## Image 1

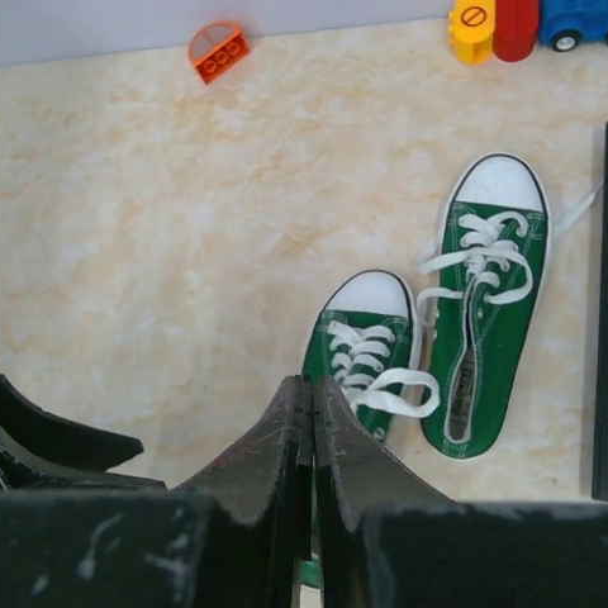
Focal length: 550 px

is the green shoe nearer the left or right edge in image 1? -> right
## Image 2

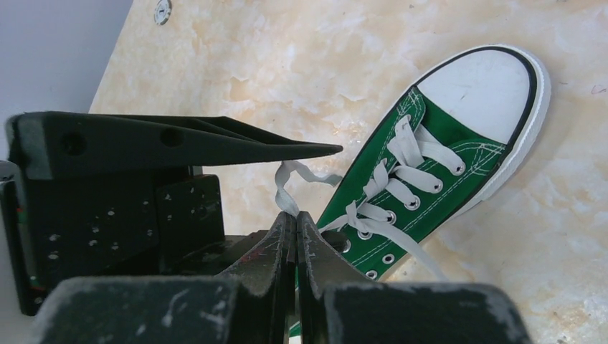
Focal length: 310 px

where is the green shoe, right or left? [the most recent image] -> right
